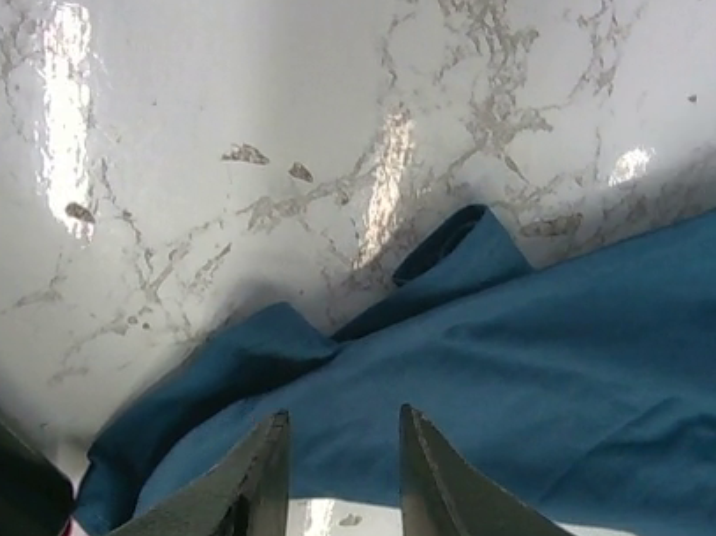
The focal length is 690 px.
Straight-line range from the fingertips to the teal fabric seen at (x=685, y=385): 194mm.
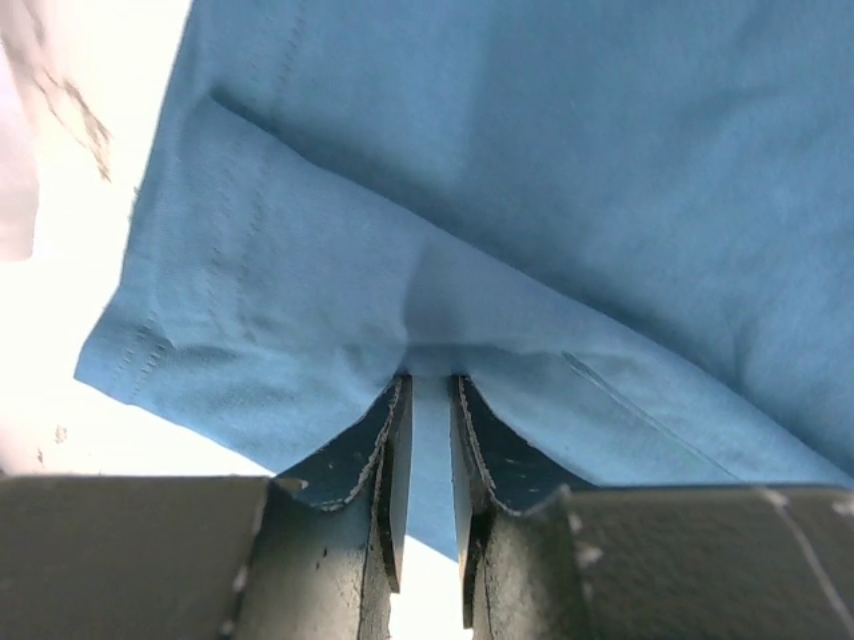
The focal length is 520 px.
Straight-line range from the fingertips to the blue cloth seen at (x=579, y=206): 64mm.
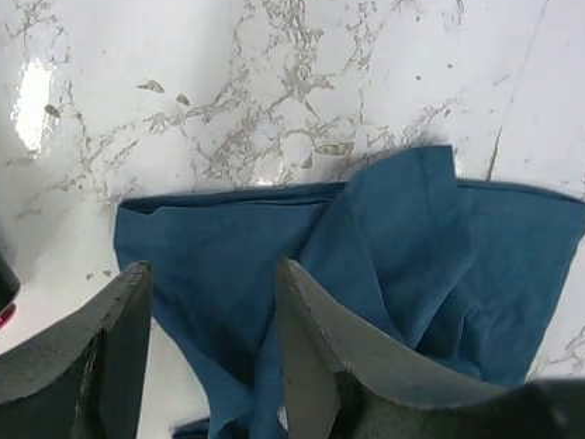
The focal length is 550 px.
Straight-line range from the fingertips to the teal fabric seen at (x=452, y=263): 291mm.
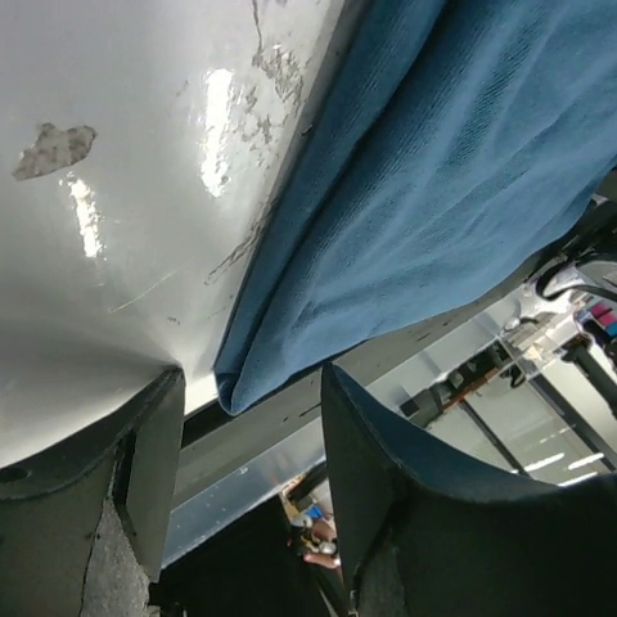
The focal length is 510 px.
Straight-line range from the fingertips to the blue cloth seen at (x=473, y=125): 88mm.
